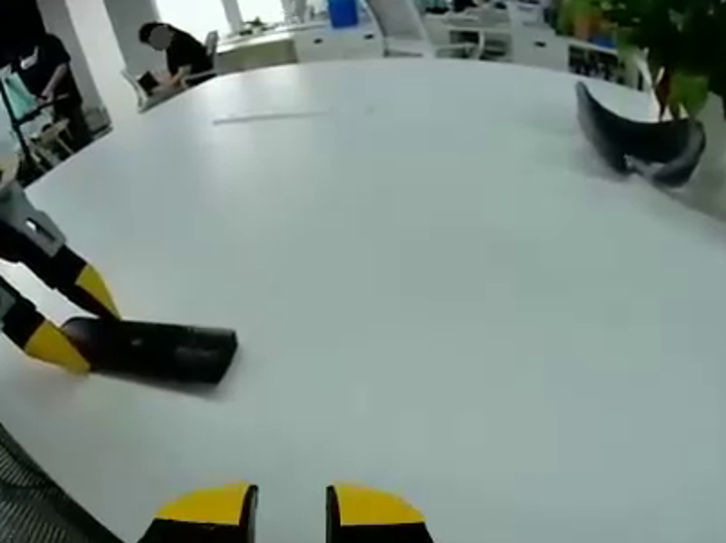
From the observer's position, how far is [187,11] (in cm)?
406.9

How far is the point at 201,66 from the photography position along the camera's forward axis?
2.489 metres

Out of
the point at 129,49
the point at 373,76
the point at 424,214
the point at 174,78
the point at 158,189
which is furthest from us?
the point at 129,49

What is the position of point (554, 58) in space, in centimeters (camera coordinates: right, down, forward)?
(131.4, -137.1, 198.5)

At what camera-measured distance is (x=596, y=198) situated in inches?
12.43

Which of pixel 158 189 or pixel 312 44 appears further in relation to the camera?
pixel 312 44

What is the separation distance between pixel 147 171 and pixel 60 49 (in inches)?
97.33

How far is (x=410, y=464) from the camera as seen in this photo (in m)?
0.153

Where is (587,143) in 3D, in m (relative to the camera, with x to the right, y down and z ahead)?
(0.303, -0.169, 0.423)

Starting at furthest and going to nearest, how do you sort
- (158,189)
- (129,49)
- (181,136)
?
(129,49), (181,136), (158,189)

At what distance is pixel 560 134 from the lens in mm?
445

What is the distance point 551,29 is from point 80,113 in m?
3.447

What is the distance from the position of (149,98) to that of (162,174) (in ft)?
9.764

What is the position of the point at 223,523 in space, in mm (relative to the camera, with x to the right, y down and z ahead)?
(-30, 59, 71)

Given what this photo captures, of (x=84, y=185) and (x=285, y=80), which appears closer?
(x=84, y=185)

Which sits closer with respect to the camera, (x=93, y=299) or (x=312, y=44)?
(x=93, y=299)

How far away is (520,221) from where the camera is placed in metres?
0.291

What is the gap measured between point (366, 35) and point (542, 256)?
2.648 meters

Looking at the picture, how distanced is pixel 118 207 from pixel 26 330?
11.18 inches

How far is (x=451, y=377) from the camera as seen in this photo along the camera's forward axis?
0.187 m

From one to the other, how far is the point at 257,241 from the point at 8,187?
195 millimetres

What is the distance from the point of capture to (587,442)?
14.9 centimetres

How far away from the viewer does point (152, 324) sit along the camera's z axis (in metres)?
0.209
